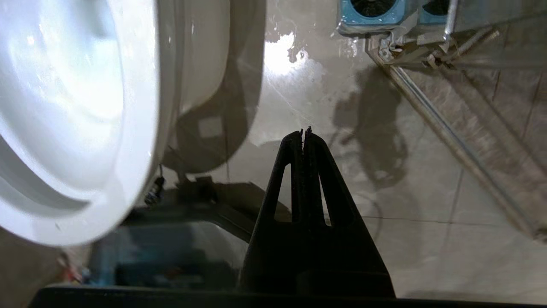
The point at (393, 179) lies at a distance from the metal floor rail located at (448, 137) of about 15.7 cm.
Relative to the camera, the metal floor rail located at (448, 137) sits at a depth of 59.5 cm.
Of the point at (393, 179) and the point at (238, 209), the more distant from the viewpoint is the point at (238, 209).
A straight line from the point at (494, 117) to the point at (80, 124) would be 81.2 cm long.
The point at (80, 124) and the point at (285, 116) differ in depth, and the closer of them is the point at (80, 124).
